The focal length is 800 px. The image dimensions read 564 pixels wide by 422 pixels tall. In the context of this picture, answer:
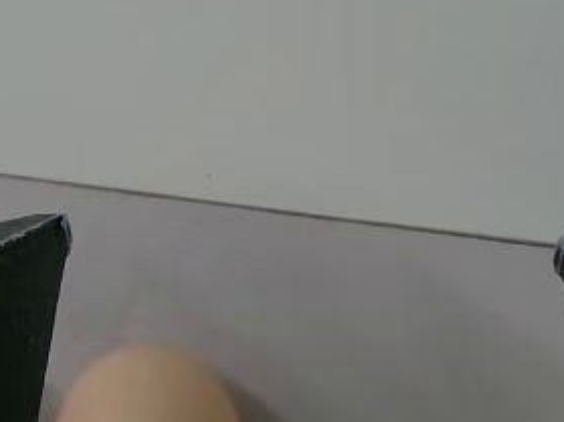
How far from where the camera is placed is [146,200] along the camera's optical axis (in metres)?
0.219

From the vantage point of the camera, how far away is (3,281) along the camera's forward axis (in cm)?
7.4

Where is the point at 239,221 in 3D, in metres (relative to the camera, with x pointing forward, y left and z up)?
(0.217, 0.012, -0.003)

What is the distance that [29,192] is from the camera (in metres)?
0.218

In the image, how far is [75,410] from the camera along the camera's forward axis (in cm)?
15.8

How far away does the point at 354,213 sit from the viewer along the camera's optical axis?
21.8cm

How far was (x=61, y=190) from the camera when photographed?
0.719 feet

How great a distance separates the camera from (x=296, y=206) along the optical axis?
219 mm

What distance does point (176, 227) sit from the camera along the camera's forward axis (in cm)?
21.5

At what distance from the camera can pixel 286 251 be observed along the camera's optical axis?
211 mm
